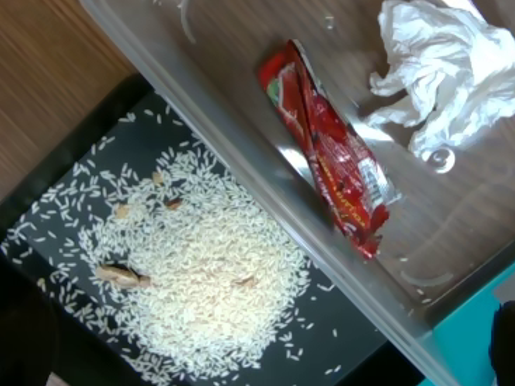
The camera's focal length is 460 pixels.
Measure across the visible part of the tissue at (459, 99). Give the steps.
Actual span ≈ 7.9 cm
Edge pixels: (453, 146), (472, 14)
Span in pixels = √((472 − 453)² + (146 − 14)²) = 133 px
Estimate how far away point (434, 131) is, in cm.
26.5
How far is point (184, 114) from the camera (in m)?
0.196
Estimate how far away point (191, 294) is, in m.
0.318
